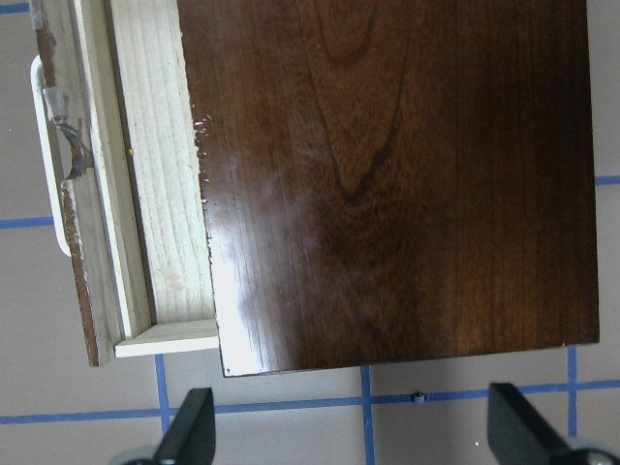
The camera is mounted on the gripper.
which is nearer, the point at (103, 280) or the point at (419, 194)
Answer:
The point at (419, 194).
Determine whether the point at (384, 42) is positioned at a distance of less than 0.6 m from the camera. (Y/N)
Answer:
Y.
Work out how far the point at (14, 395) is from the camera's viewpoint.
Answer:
0.539 m.
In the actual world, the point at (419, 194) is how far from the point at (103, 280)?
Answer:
0.246 m.
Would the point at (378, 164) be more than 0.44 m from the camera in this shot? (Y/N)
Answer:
N.
